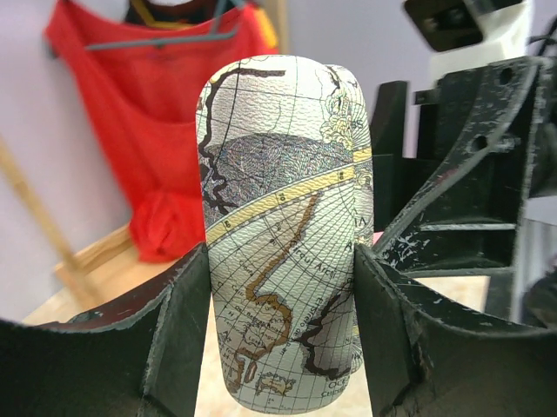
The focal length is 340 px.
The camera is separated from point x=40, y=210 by 45.2 cm.
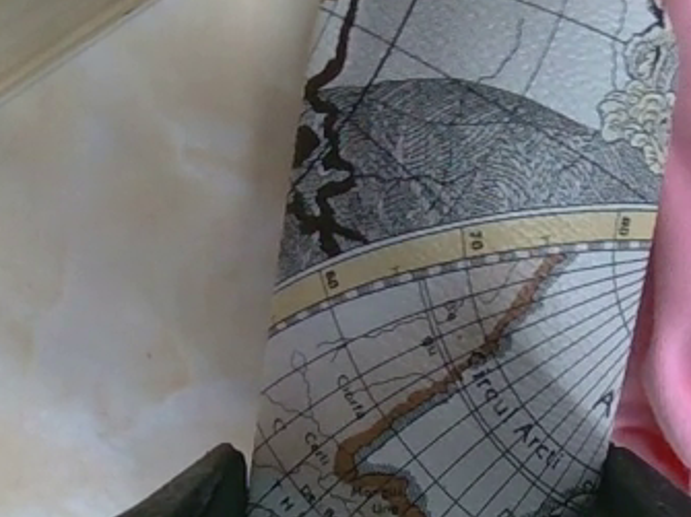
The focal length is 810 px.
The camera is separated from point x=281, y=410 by 13.2 cm.
